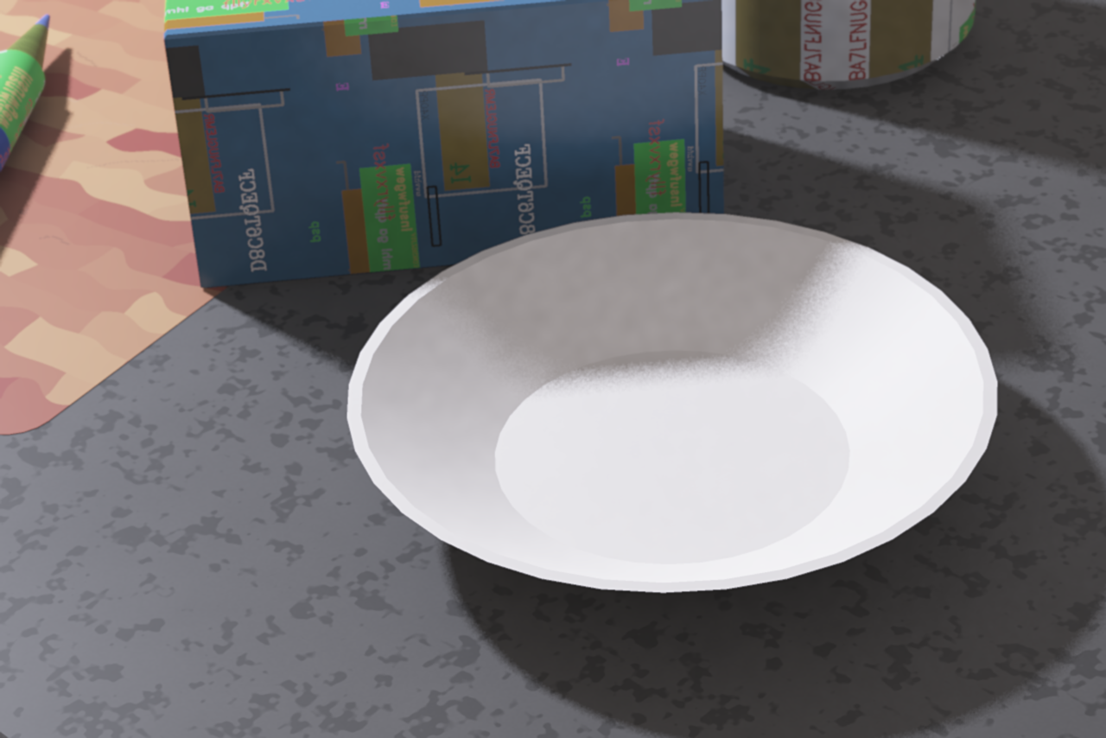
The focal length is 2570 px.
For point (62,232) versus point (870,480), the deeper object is point (62,232).
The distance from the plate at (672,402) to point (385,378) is 2.7 inches.
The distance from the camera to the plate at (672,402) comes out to 23.6 inches.
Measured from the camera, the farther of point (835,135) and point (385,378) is point (835,135).
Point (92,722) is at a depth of 20.7 inches.
